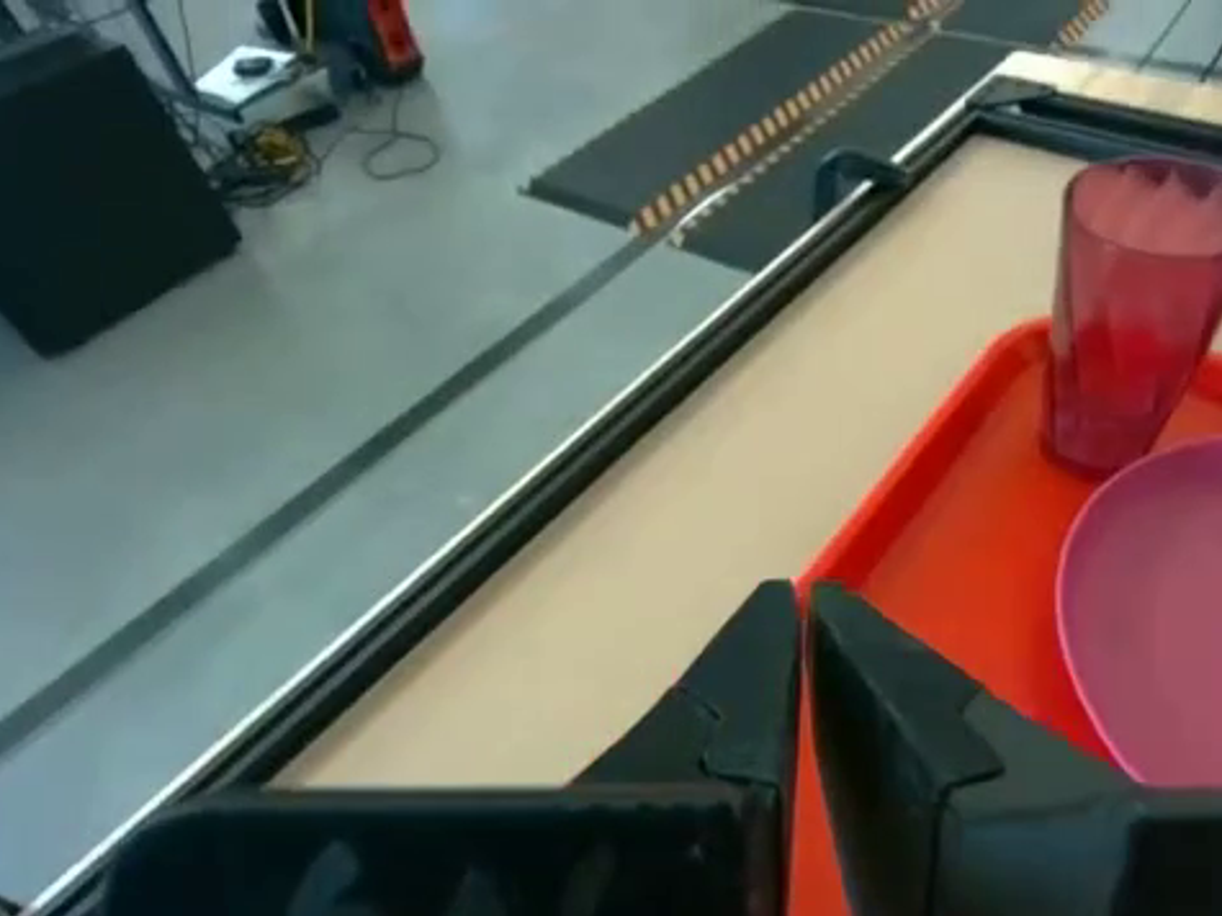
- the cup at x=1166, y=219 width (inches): 3
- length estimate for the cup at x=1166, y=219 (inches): 6
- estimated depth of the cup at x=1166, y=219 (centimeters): 41
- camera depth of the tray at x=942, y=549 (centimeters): 47
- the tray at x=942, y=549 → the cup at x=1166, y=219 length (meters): 0.20
